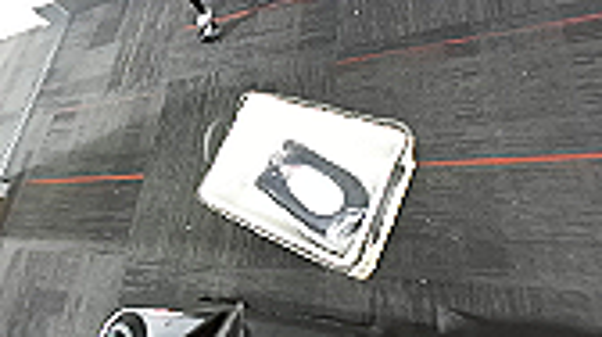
Input: Tell me the distance from the viewpoint to the surface at (x=98, y=310). Answer in inches. Roughly is fine.
Output: about 35 inches
Input: In this picture, how far from the camera is the surface at (x=155, y=213), in inches? Roughly is fine.
Output: about 37 inches
Input: How far does the surface at (x=546, y=181) lie from the point of view of this shot, in inches? Roughly is fine.
Output: about 24 inches
Input: What's the depth to the surface at (x=403, y=292), in inches? Roughly is fine.
Output: about 25 inches
Input: Of the surface at (x=80, y=112) and the surface at (x=55, y=310), which lies nearer to the camera?
Output: the surface at (x=55, y=310)
Input: what depth is the surface at (x=406, y=73) at
Answer in inches. Roughly is fine.
Output: about 31 inches
